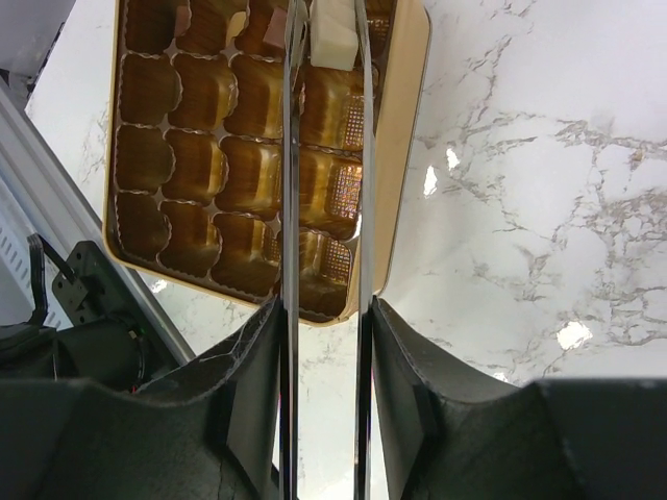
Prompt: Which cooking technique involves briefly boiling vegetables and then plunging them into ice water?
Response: Blanching

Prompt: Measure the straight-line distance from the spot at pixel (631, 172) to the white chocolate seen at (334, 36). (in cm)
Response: 15.6 cm

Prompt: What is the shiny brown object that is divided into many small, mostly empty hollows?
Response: A compartmented tray

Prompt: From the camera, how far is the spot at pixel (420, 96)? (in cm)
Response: 23.1 cm

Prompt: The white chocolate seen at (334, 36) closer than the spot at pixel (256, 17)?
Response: Yes

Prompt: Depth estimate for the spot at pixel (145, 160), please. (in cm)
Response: 27.0 cm

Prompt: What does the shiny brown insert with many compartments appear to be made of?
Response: Thin moulded plastic

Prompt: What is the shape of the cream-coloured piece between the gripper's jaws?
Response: Roughly a rectangular block

